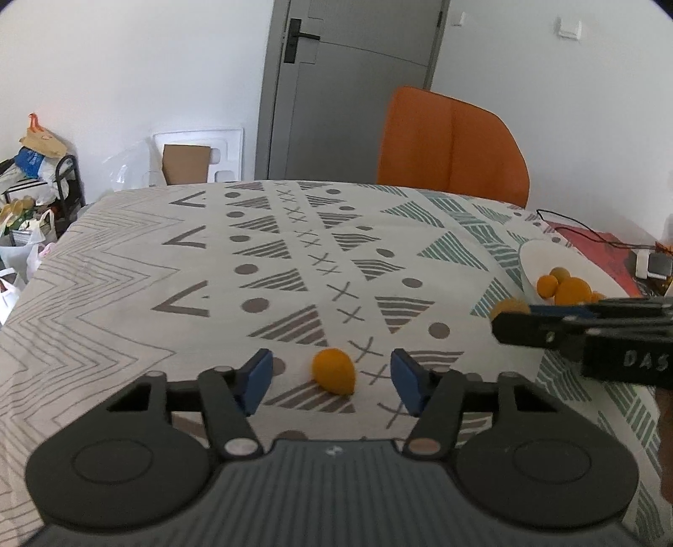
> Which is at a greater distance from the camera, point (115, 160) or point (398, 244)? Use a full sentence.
Of point (115, 160) and point (398, 244), the more distant from the viewpoint is point (115, 160).
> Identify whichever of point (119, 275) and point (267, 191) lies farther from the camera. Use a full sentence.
Of point (119, 275) and point (267, 191), the camera is farther from point (267, 191).
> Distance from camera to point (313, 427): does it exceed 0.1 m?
yes
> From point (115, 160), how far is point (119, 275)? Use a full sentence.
Point (115, 160) and point (119, 275) sit about 1.312 m from each other.
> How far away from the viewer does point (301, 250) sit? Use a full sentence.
The camera depth at point (301, 250) is 0.268 m.
